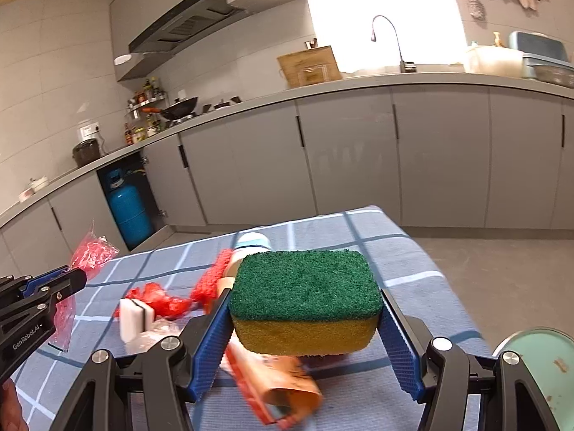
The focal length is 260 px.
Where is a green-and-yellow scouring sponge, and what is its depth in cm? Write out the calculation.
Position in the image: (302, 302)
Opposite edges: (229, 305), (381, 300)
Span in pixels = √((381 - 229)² + (305 - 300)²) = 152 px
Actual span ≈ 6.3 cm
Depth = focal length × actual span / span in pixels = 260 × 6.3 / 152 = 10.8 cm
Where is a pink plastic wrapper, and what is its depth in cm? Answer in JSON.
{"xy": [95, 251], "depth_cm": 17.0}
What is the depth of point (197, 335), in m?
0.080
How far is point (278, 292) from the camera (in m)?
0.106
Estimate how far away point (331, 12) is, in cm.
118.5
